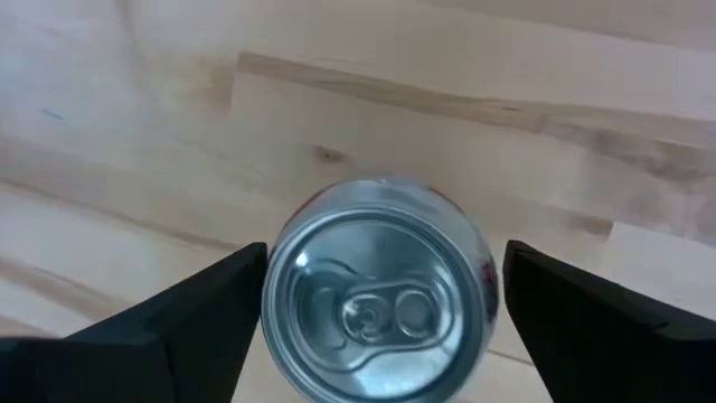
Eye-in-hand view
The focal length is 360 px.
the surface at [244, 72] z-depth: 21.8 cm.
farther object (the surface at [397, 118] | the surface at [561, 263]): The surface at [397, 118].
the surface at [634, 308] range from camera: 6.8 cm.
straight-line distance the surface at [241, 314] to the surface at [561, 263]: 8.1 cm.
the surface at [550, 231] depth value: 19.2 cm.
